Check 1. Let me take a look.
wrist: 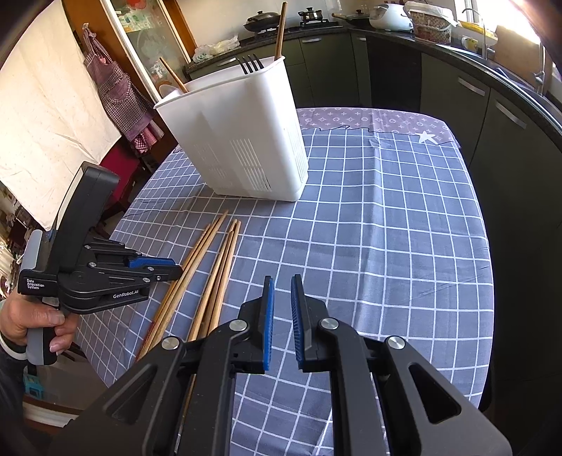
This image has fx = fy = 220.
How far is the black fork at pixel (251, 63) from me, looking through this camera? 166 mm
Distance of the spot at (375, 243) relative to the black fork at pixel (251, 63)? 220 mm
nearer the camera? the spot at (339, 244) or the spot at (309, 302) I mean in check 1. the spot at (309, 302)
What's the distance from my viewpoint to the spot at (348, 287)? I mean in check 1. 185 mm
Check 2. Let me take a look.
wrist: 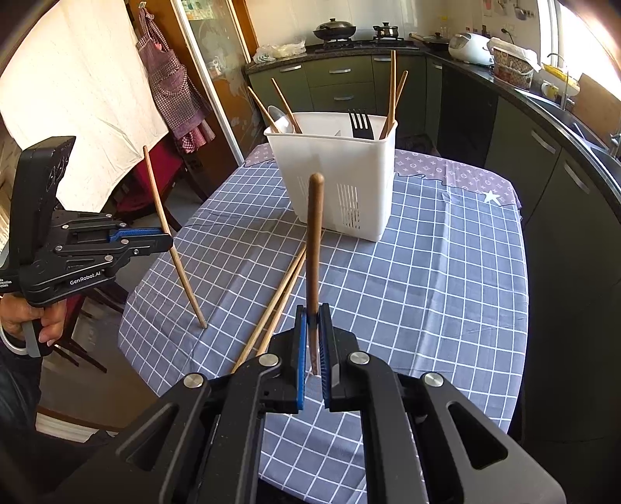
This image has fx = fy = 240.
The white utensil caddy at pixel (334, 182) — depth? 262 mm
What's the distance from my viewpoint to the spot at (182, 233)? 425 mm
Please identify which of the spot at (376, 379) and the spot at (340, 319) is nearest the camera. the spot at (376, 379)
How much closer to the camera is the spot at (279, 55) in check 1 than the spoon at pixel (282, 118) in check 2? 117 mm
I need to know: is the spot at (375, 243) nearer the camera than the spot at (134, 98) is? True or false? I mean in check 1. true
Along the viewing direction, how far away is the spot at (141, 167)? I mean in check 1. 1319 mm
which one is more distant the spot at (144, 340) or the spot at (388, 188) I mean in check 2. the spot at (144, 340)
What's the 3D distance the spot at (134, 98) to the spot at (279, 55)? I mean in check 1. 1240 mm
